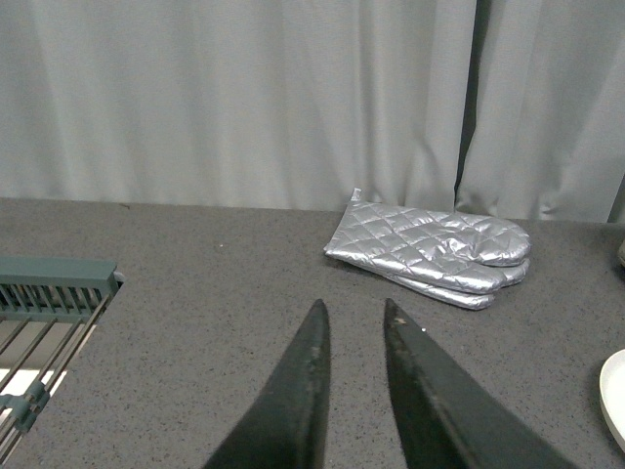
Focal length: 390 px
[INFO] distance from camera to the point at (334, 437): 334 millimetres
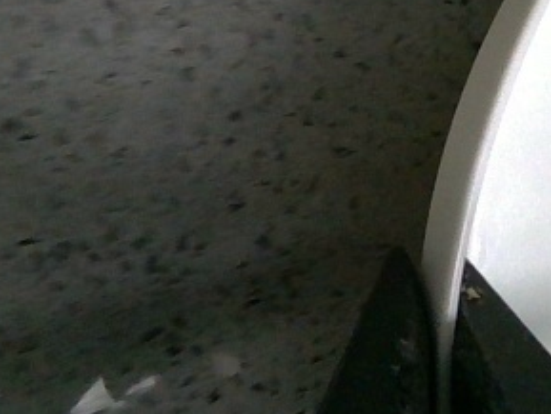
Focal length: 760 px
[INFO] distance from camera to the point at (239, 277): 120 millimetres
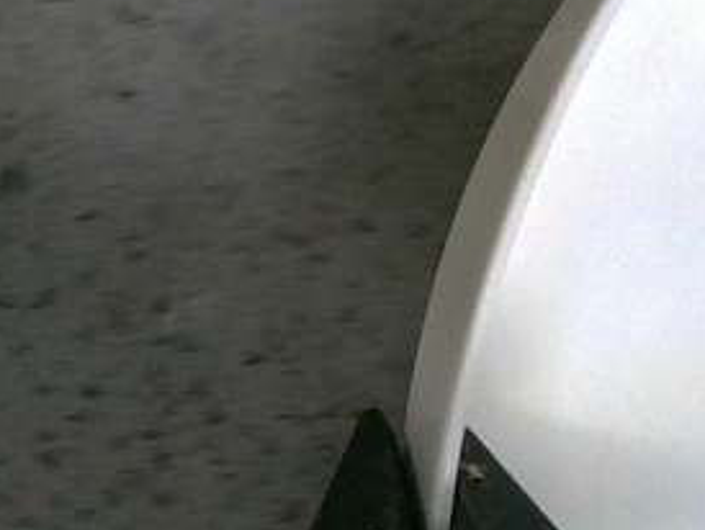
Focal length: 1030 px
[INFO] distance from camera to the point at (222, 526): 124 millimetres
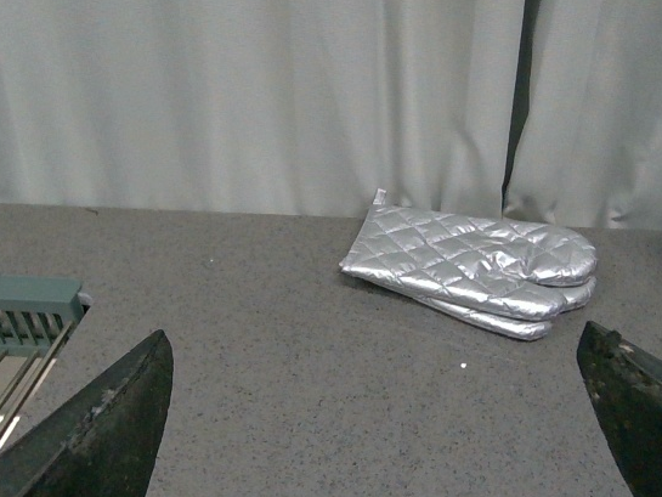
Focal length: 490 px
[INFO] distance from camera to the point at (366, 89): 562 millimetres
